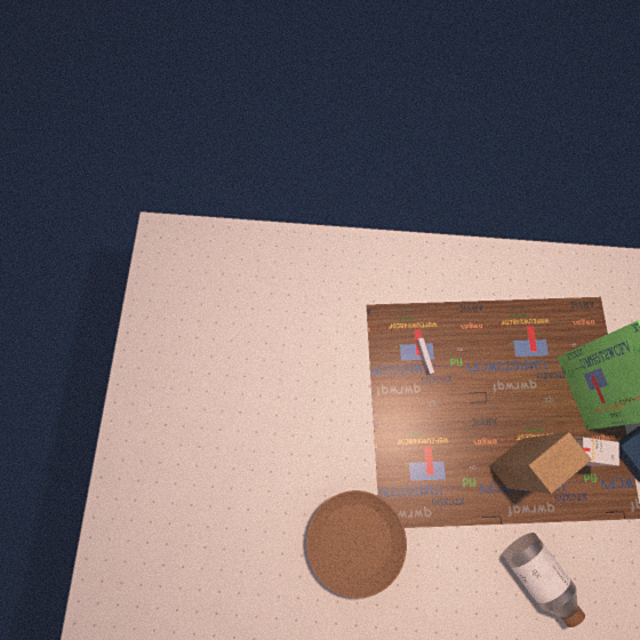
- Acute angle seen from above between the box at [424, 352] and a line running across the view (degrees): 75
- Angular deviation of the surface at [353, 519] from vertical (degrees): 90
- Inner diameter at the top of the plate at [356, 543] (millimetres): 141
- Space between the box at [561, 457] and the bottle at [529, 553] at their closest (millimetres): 65
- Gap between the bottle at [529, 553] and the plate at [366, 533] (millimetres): 139
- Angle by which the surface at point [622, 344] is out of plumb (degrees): 0
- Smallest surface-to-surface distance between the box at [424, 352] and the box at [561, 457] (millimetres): 161
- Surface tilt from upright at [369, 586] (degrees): 50
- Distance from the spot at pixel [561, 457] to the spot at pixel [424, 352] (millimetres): 257
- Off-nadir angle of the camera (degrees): 15
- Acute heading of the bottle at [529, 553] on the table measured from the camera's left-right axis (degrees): 54
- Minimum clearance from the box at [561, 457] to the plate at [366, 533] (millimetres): 162
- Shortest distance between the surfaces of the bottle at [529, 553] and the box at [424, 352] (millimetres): 269
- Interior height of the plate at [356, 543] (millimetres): 15
